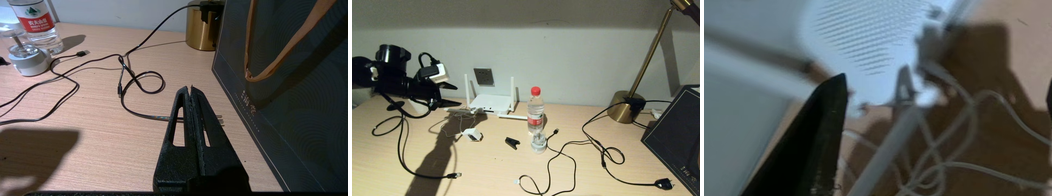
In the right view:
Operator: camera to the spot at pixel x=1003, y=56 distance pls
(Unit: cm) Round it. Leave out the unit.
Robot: 32
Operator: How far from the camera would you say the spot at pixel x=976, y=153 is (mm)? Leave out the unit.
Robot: 318
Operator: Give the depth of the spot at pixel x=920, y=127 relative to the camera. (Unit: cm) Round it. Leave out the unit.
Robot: 34
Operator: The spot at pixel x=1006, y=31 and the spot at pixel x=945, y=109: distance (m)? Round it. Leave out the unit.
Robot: 0.08
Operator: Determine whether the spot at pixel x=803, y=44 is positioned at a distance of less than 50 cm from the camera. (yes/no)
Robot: Yes
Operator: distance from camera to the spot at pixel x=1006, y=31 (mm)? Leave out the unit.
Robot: 319
